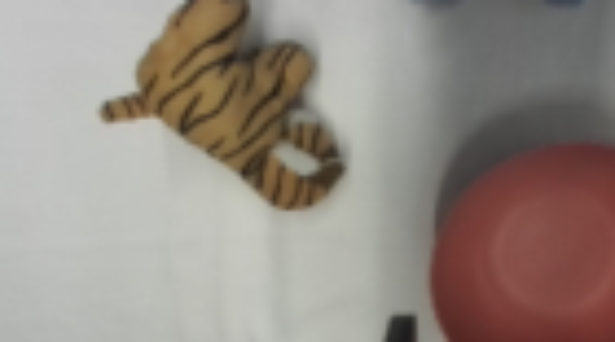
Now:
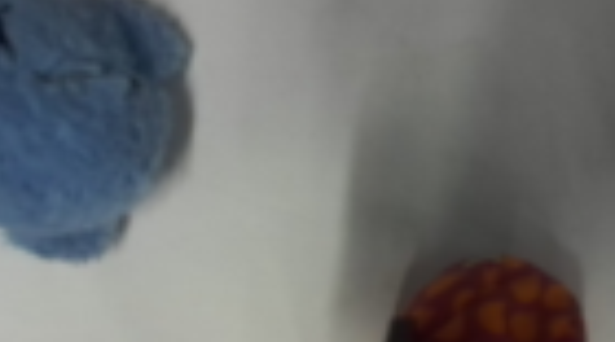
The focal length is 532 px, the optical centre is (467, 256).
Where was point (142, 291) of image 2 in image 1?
[589, 26]
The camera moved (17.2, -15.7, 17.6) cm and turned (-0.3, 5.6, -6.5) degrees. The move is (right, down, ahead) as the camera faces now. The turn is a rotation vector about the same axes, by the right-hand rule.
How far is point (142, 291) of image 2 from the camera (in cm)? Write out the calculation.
In image 1: (589, 26)
Lens distortion: small
With the camera's turn undone = (589, 26) rotated by (0.3, -5.6, 6.5) degrees = (560, 39)
Shift in x = 560 − 142 = 418 px
Pixels from centre = 560 − 467 = 93 px
Depth = (focal length × move right − pixels from centre × move ahead) ÷ shift = (532 × 17.2 − 93 × 17.6) ÷ 418 = (9150.4 − 1636.8) ÷ 418 = 7513.6 ÷ 418 = 18.0 cm
